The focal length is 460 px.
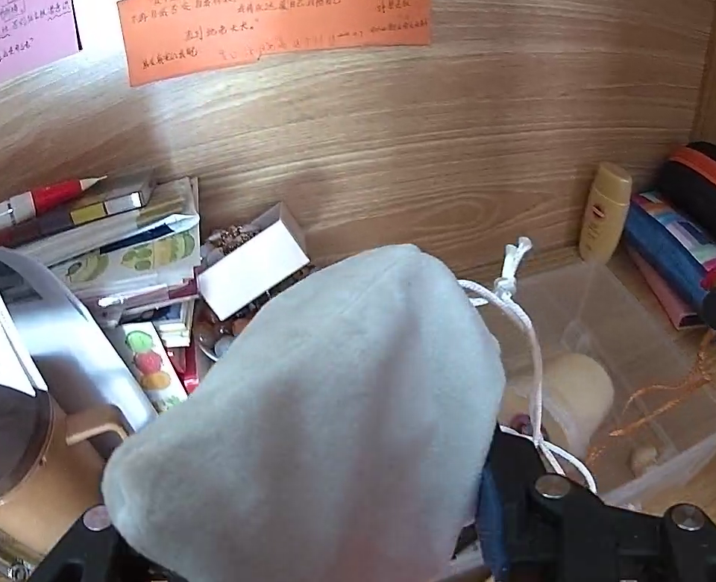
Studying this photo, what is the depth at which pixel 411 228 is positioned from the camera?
38.6cm

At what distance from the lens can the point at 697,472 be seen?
0.784 ft

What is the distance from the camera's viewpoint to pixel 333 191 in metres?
0.347

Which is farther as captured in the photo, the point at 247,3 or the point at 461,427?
the point at 247,3

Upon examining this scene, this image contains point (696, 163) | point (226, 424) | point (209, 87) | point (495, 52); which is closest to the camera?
point (226, 424)

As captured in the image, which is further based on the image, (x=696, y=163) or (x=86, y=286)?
(x=696, y=163)

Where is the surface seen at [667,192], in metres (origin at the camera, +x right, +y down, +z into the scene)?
(0.309, -0.099, 0.376)

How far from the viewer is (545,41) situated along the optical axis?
11.98 inches

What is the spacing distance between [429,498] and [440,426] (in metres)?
0.016

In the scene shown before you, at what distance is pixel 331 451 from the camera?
0.247 feet

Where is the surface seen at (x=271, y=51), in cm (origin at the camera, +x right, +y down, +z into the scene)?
(-5.9, -15.7, 26.9)

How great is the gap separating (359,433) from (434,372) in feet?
0.078

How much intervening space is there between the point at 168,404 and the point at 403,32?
296mm

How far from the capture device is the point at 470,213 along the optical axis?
1.288 feet

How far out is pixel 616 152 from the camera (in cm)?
38.8

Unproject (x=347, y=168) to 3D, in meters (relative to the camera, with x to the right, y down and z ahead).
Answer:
(-0.009, -0.092, 0.338)

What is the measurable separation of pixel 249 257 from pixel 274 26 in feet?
0.495

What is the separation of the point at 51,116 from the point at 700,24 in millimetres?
574

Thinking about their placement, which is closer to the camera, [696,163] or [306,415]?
[306,415]

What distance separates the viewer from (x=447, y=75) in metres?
0.310

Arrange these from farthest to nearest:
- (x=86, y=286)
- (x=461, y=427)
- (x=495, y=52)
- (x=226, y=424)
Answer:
(x=495, y=52) → (x=86, y=286) → (x=461, y=427) → (x=226, y=424)

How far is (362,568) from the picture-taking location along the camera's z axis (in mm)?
78

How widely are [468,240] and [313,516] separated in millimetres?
365
